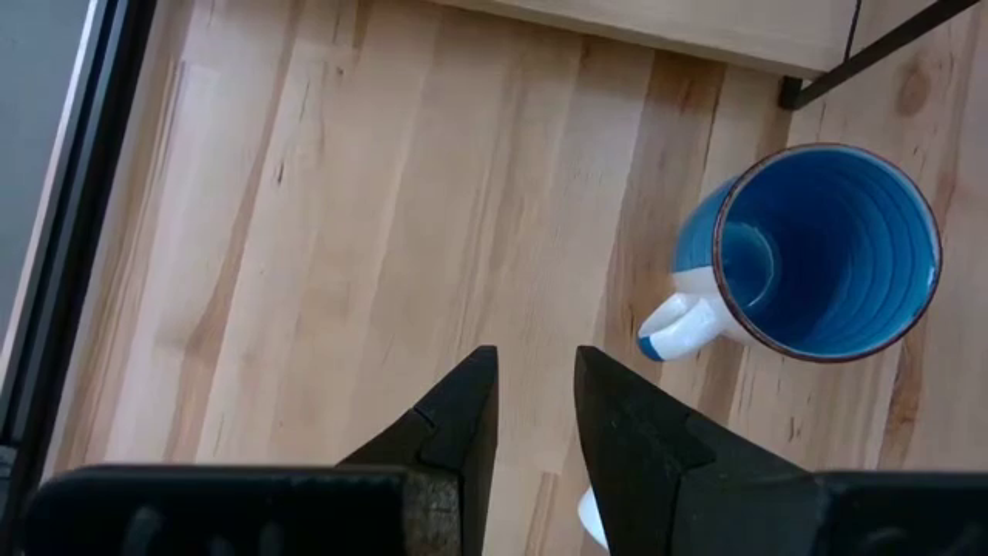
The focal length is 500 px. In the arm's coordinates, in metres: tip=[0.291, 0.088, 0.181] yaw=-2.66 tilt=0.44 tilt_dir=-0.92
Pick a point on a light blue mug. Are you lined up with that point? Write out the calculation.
Light blue mug: at (808, 257)
Where the gripper would land: (541, 340)
Error right in the image: about 0.140 m
Error up in the image: about 0.043 m
Image right, in the arm's axes = (cos(yaw), sin(yaw)) = (cos(-2.66), sin(-2.66)) = (-0.886, -0.463)
Image up, in the arm's axes = (-sin(yaw), cos(yaw)) = (0.463, -0.886)
Move = error right * image right + error up * image up = 0.140 * (-0.886, -0.463) + 0.043 * (0.463, -0.886) = (-0.104, -0.103) m
New position = tip + move = (0.291, 0.088) + (-0.104, -0.103) = (0.187, -0.015) m
Length of the move = sqrt((-0.104)^2 + (-0.103)^2) = 0.146 m
Lined up (within 0.02 m)? 0.146 >= 0.02, so no
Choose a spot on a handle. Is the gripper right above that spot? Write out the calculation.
Handle: at (684, 323)
Where the gripper would land: (541, 340)
Error right in the image: about 0.062 m
Error up in the image: about 0.009 m
Image right, in the arm's axes = (cos(yaw), sin(yaw)) = (cos(-2.66), sin(-2.66)) = (-0.886, -0.463)
Image up, in the arm's axes = (-sin(yaw), cos(yaw)) = (0.463, -0.886)
Move = error right * image right + error up * image up = 0.062 * (-0.886, -0.463) + 0.009 * (0.463, -0.886) = (-0.051, -0.037) m
New position = tip + move = (0.291, 0.088) + (-0.051, -0.037) = (0.240, 0.051) m
Length of the move = sqrt((-0.051)^2 + (-0.037)^2) = 0.063 m
Lined up (within 0.02 m)? 0.063 >= 0.02, so no
